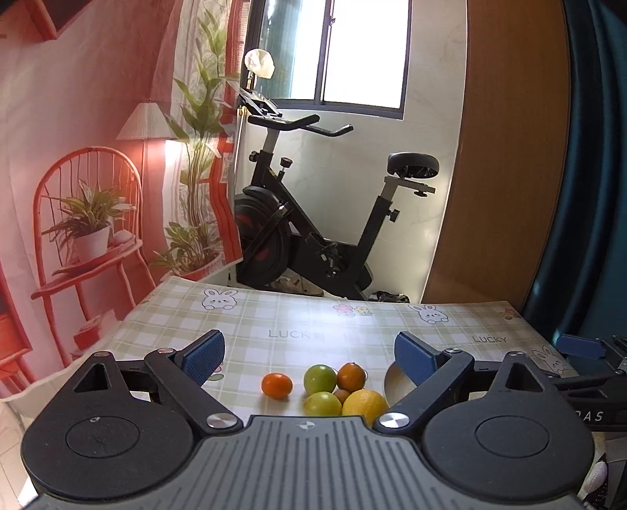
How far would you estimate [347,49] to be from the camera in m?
1.294

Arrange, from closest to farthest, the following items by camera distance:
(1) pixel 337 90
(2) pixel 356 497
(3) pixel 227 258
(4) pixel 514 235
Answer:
1. (2) pixel 356 497
2. (4) pixel 514 235
3. (3) pixel 227 258
4. (1) pixel 337 90

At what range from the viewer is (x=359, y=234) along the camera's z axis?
4.872 ft

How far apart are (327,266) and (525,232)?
2.729 ft

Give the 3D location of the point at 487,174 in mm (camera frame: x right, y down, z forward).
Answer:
(458, -232, 624)

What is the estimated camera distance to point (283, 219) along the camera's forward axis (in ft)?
4.259

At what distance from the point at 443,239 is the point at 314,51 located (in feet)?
4.421

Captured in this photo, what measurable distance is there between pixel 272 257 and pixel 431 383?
133.3cm

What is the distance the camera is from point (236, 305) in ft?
1.875

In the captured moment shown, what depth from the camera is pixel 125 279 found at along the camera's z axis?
0.862m

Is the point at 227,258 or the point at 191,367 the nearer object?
the point at 191,367

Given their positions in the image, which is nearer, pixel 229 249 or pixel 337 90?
pixel 229 249

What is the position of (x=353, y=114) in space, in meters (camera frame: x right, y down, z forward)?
(0.220, -0.729, 1.280)

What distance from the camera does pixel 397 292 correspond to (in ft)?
4.869

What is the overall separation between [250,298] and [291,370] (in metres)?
0.224

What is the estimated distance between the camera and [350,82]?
1.375 metres

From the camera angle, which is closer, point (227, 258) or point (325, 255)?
point (325, 255)

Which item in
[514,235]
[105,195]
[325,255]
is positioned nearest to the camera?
[514,235]

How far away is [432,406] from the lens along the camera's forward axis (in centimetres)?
6.5

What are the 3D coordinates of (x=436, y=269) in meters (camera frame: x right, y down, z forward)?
(0.364, 0.013, 0.776)

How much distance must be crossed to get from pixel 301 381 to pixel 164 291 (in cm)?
36.7

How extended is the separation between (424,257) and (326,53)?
1240mm

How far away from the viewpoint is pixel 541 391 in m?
0.060
